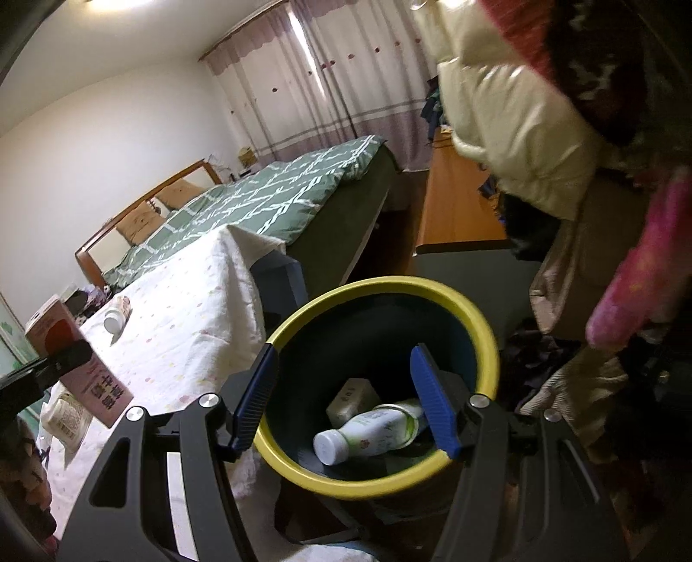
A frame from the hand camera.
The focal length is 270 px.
**Question:** What depth would a depth sensor at the camera report for the surface at [396, 106]?
**Answer:** 225.9 centimeters

**Question:** How far from the surface at [483, 413] is the small pale box @ [353, 400]? Answer 'n/a' if you can't see it.
**Answer:** 27.9 centimeters

**Question:** camera to the surface at [357, 94] distance pls
**Answer:** 230.2 centimeters

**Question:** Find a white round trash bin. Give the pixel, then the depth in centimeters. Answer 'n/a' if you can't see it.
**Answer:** n/a

